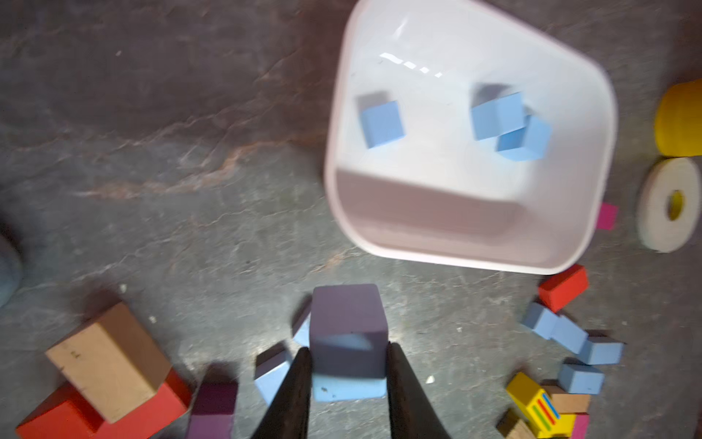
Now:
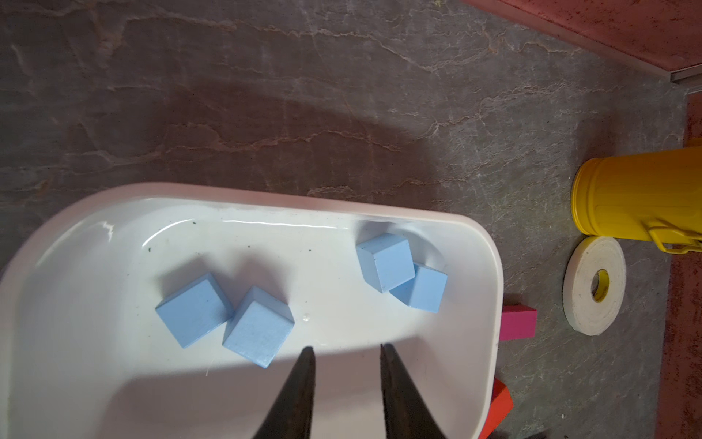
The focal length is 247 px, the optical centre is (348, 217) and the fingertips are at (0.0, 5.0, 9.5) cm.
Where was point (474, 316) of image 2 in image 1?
[580, 163]
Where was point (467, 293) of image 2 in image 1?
[573, 146]
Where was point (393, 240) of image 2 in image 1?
[510, 94]
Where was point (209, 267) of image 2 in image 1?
[391, 99]
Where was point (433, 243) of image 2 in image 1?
[535, 108]
